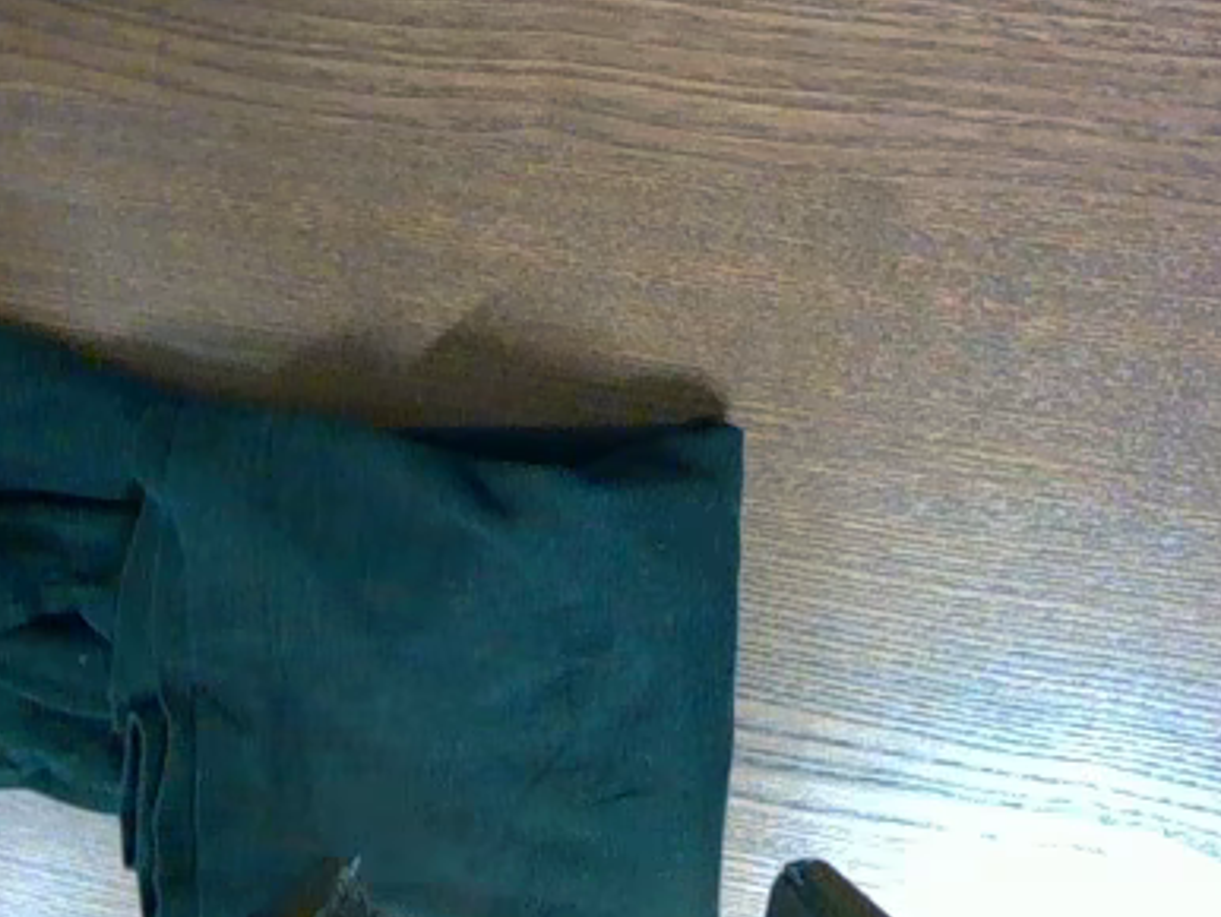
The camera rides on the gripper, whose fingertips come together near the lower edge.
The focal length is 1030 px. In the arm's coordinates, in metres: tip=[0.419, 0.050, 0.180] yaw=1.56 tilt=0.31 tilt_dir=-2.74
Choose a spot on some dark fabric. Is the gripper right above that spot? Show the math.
Dark fabric: pixel (311, 637)
Going straight down, the gripper lands at: (655, 577)
Gap right in the image ≈ -0.092 m
Gap up in the image ≈ -0.019 m
Image right, in the arm's axes = (cos(yaw), sin(yaw)) = (cos(1.56), sin(1.56)) = (0.011, 1.000)
Image up, in the arm's axes = (-sin(yaw), cos(yaw)) = (-1.000, 0.011)
Move = gap right · image right + gap up · image up = -0.092 · (0.011, 1.000) + (-0.019) · (-1.000, 0.011) = (0.018, -0.092) m
Target = tip + move = (0.419, 0.050) + (0.018, -0.092) = (0.437, -0.042) m
Distance to move = √(0.018² + (-0.092)²) = 0.094 m
Lined up (within 0.02 m)? 0.094 ≥ 0.02, so no
